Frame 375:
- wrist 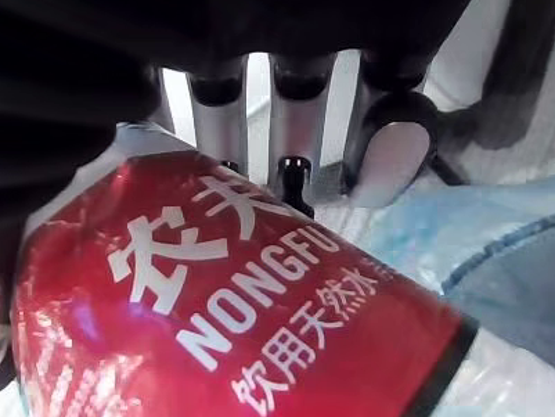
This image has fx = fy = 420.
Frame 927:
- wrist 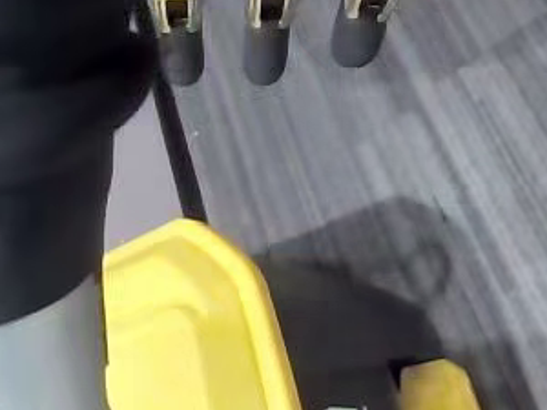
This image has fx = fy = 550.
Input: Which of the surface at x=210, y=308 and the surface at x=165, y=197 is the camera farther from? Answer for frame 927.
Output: surface at x=165, y=197
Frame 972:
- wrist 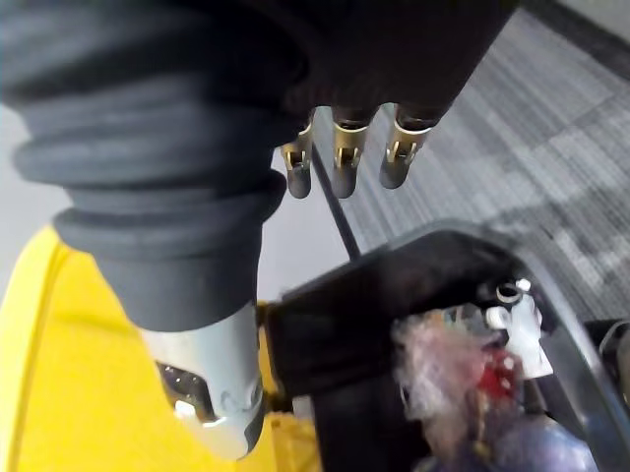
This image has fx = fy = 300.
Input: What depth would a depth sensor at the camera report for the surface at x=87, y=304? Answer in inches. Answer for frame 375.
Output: 2.6
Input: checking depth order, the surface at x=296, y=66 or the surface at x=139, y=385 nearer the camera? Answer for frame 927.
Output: surface at x=139, y=385
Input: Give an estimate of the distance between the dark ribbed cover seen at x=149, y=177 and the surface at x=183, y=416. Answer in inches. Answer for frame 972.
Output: 1.9
